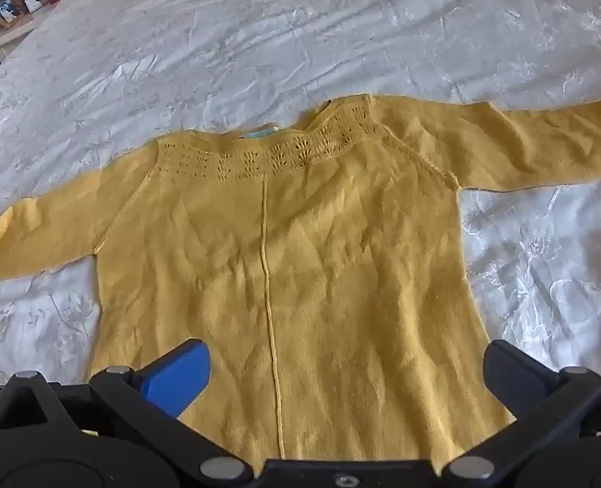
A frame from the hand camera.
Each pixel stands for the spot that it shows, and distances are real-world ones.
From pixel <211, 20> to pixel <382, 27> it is 35.7 centimetres.
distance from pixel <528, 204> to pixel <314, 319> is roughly 24.9 centimetres
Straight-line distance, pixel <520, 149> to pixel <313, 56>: 34.4 centimetres.
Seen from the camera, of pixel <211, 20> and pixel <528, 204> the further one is pixel <211, 20>.
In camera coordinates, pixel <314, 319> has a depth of 36.8 centimetres.
